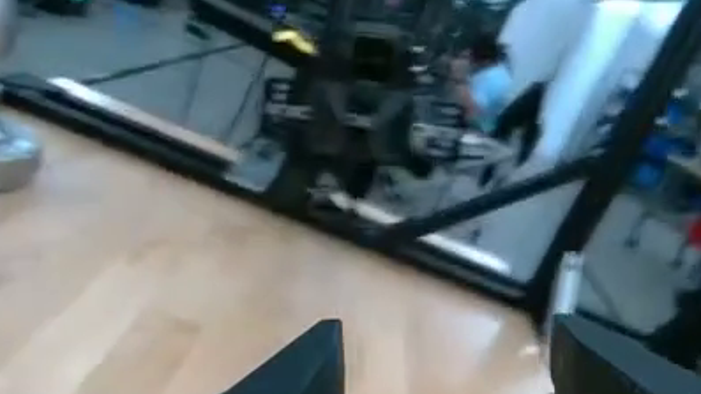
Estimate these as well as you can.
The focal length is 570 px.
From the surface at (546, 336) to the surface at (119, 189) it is 53.7 centimetres.
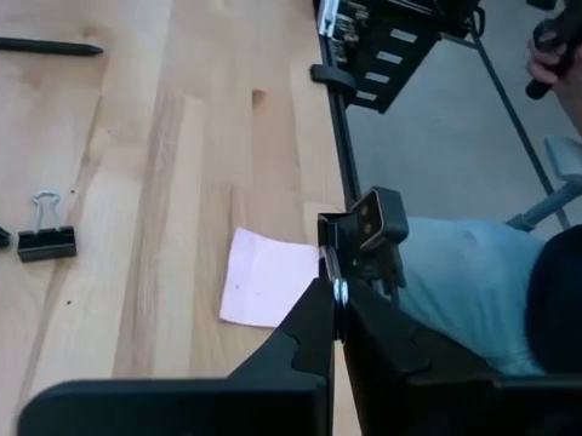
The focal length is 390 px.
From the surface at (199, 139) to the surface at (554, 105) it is 295.2 centimetres.
